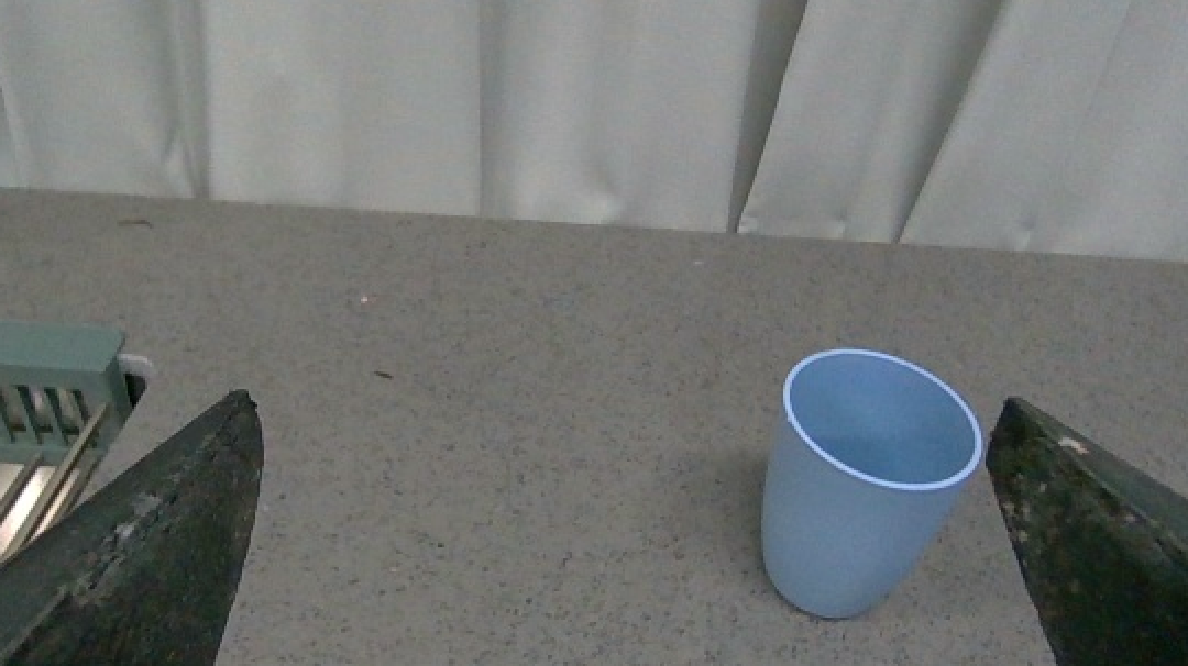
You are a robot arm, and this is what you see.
Q1. how wide the cup at <876, 449> is? A rough figure will do. Say it as you would aloud.
A1. Seventy millimetres.

Q2. What is the real-world size of the cup at <876, 449> at its longest? A rough figure will do. Say it as you would aloud.
A2. One hundred eighteen millimetres.

Q3. What distance separates the cup at <876, 449> from the camera? A rough figure will do. Say it as you would aloud.
A3. Four hundred two millimetres.

